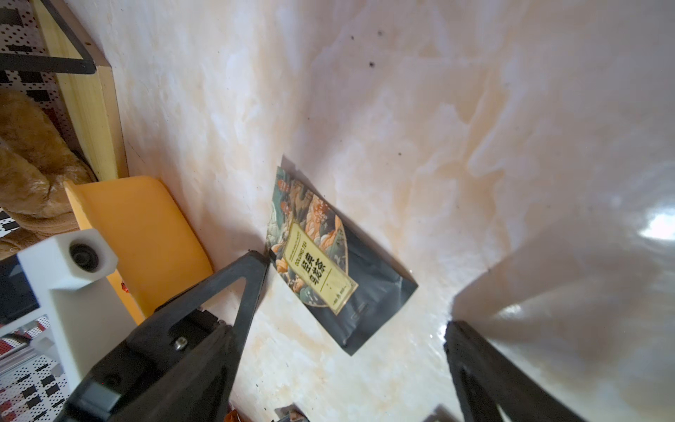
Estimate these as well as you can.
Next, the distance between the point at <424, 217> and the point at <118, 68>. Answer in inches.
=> 12.1
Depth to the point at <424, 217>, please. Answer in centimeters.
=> 9.2
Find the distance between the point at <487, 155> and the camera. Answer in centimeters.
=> 7.3
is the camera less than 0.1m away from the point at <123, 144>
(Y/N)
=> N
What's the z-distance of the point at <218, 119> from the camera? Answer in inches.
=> 6.1
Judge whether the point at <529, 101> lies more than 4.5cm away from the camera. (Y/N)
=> Y
